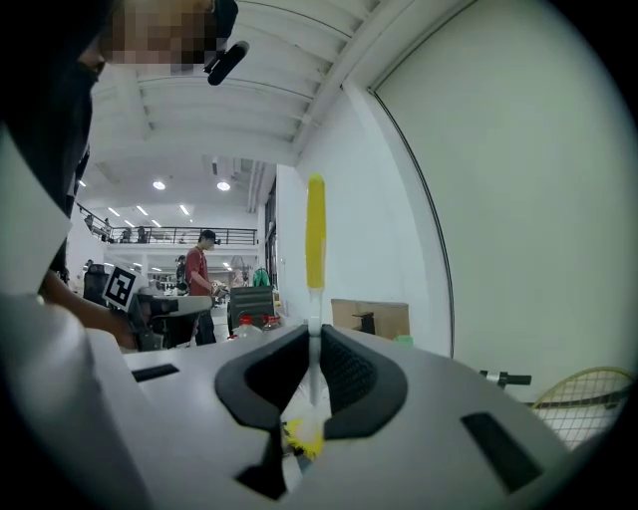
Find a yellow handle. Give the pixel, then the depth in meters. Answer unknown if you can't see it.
<315, 230>, 0.10 meters
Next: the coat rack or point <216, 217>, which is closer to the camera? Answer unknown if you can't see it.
unknown
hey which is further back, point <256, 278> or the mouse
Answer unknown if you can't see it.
unknown
